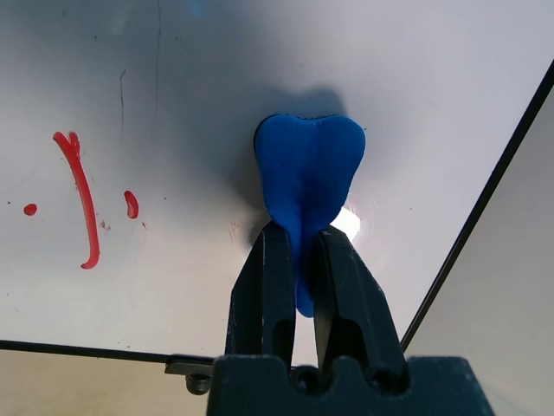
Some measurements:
The z-distance from the camera to the surface at (211, 90) is 10.9 cm.
Between the surface at (147, 87) and the surface at (177, 97), the distance is 0.9 cm.
The surface at (153, 327) is more remote from the camera than the surface at (177, 97) by 3.8 cm.
The distance between the lens and the surface at (250, 183) is 12.4 cm.
The surface at (177, 235) has a depth from the camera of 12.9 cm.
